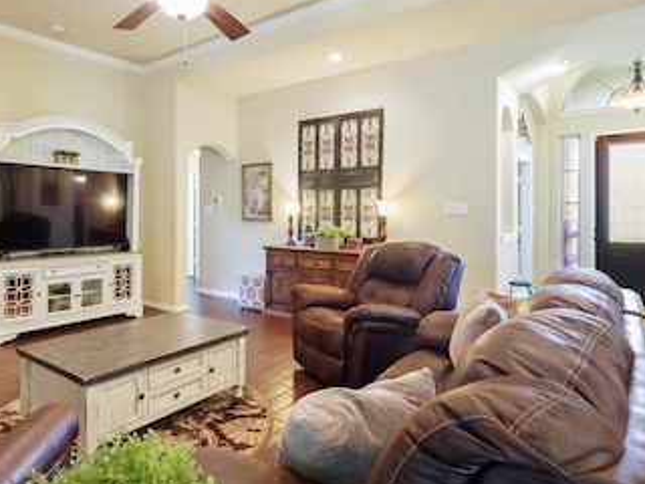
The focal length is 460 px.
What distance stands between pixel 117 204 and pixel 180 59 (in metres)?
1.91

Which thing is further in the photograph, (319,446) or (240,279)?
(240,279)

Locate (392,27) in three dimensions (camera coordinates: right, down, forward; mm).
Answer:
(564, -1934, 4213)

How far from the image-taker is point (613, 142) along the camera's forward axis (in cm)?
706

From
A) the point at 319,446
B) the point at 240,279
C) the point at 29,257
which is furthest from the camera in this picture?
the point at 240,279

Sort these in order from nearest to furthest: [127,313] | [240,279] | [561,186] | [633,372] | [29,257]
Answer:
[633,372]
[29,257]
[127,313]
[240,279]
[561,186]

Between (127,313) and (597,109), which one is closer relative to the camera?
(127,313)

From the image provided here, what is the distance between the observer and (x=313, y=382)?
3.48m

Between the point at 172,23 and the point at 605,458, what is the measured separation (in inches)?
189

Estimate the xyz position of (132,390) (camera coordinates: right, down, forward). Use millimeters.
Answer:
(-1006, 761, 2302)

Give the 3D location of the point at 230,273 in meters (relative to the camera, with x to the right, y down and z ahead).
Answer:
(-1.41, 0.43, 6.64)

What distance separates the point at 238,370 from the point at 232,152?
4.10 metres

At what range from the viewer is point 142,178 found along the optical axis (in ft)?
19.1

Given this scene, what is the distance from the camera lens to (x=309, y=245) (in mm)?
5706

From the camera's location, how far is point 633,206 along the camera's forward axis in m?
7.02

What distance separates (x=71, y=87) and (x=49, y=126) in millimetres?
896

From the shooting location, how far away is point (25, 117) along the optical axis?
4504mm

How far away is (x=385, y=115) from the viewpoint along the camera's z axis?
5.43 metres

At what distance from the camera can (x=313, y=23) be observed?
4.29m

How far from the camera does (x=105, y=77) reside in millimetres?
5310

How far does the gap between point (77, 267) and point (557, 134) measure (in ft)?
22.2

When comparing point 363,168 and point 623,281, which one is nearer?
point 363,168

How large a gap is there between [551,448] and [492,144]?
14.4 ft
